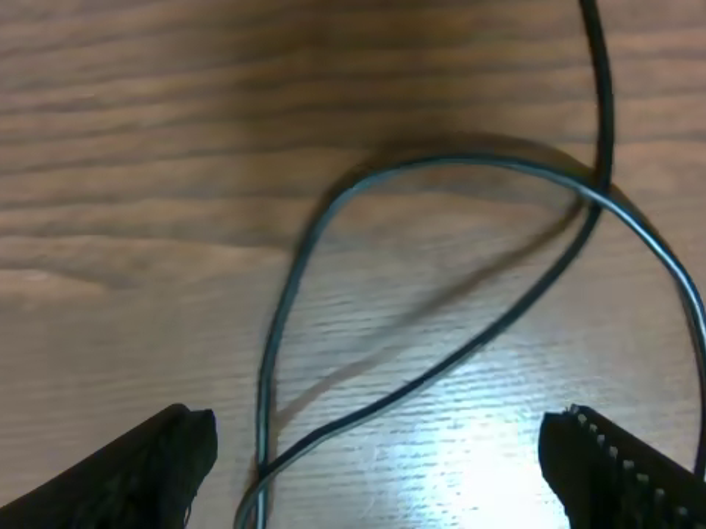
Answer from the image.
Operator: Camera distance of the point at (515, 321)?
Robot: Looks like 6.6in.
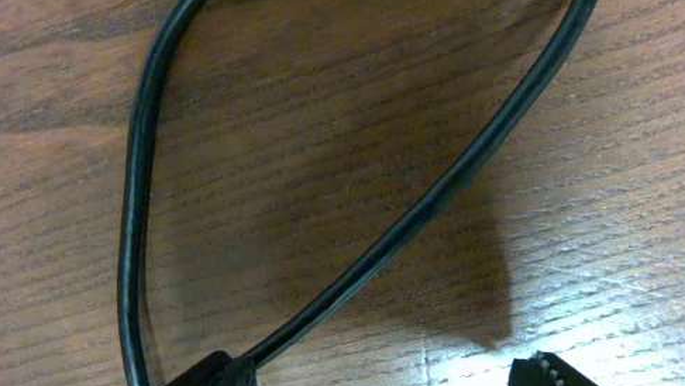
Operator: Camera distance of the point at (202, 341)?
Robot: Looks like 4.5in.
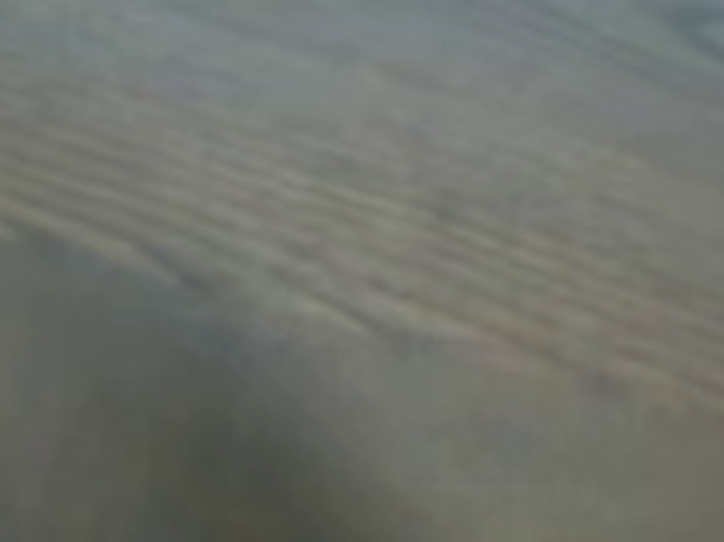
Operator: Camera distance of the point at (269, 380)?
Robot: Looks like 17.4in.
